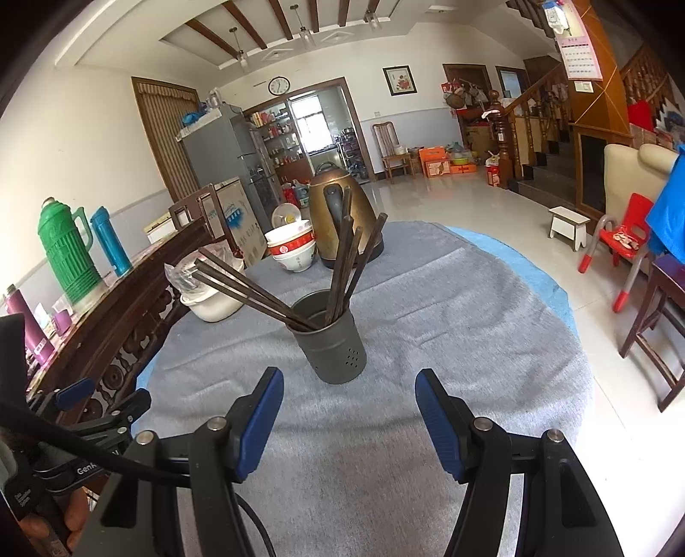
The spot at pixel [257, 93] is how far from the camera? Tell me briefly.
It's about 3.21 m away.
Where along the depth axis is the spot at pixel [416, 187], counting from the camera? Tell me briefly.
That's 3.32 m.
How far from the camera would you say the spot at pixel [253, 191] is? Tell me briefly.
About 2.62 m.
What's the as-the-crow-flies distance from the spot at pixel [257, 93] to the spot at pixel [156, 232]? Tell me briefly.
Just about 3.48 m.
What distance is the spot at pixel [156, 232] from the camera at? Tell me briefly.
About 1.49 m.
